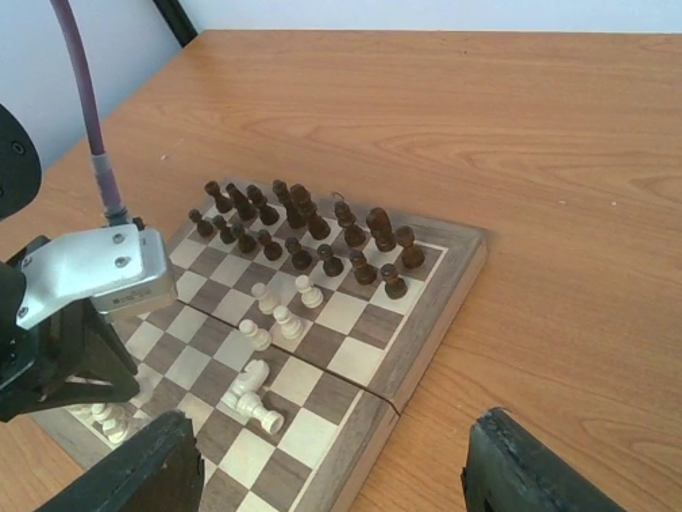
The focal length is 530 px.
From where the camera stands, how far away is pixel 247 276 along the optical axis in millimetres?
444

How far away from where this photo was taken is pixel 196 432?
14.33 inches

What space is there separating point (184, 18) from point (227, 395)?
78.4cm

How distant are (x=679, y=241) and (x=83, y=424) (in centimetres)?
45.2

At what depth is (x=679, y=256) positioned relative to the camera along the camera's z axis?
0.352 meters

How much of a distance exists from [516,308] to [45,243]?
30.5cm

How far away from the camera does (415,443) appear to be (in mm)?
334

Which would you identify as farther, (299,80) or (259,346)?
(299,80)

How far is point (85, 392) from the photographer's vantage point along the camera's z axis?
319 millimetres

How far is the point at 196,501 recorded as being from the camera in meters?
0.091

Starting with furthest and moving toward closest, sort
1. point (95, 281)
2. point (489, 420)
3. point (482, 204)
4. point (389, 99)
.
point (389, 99)
point (482, 204)
point (95, 281)
point (489, 420)

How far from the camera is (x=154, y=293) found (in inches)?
10.74

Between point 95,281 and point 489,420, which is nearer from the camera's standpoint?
point 489,420

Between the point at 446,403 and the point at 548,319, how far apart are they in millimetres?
89

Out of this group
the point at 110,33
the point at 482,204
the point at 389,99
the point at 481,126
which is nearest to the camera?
the point at 482,204

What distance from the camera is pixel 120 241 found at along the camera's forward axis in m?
0.279

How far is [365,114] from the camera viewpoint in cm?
57.9

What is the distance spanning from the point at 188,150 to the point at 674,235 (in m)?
0.530

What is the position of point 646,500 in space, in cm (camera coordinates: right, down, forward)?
(15.7, 12.6, 27.6)

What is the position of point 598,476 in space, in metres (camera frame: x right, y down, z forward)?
(0.141, 0.120, 0.292)

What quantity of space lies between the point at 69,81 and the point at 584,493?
93.6cm

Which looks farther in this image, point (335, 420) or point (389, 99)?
point (389, 99)

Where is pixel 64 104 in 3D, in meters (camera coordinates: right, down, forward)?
(-0.441, -0.241, 0.821)
